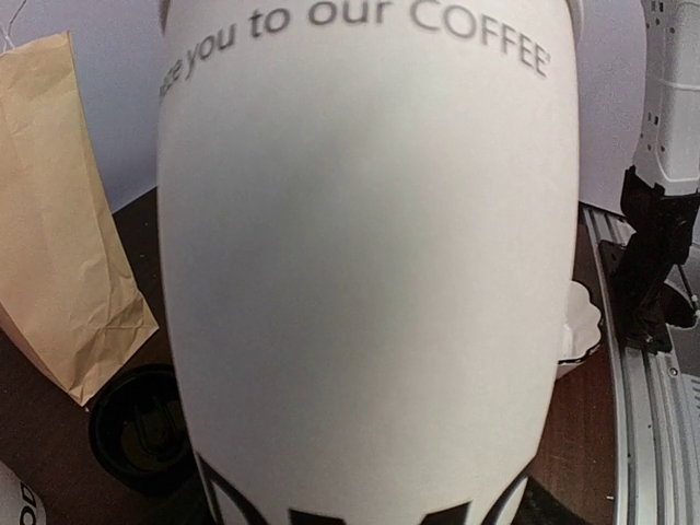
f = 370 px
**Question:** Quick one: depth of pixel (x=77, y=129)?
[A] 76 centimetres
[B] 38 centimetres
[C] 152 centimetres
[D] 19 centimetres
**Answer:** [D] 19 centimetres

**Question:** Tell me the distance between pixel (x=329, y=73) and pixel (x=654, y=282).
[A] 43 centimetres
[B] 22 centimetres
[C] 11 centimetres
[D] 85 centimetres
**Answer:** [A] 43 centimetres

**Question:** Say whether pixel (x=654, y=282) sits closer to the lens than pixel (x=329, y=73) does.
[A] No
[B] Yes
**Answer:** [A] No

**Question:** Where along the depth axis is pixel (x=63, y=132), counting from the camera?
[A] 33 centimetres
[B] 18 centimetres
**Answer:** [B] 18 centimetres

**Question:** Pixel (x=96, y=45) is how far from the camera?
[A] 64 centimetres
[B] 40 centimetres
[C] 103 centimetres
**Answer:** [B] 40 centimetres

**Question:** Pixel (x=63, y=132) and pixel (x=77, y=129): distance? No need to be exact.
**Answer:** 1 centimetre

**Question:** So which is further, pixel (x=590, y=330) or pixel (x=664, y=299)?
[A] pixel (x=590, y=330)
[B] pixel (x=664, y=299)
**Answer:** [B] pixel (x=664, y=299)

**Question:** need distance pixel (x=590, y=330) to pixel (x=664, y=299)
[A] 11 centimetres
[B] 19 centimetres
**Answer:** [B] 19 centimetres

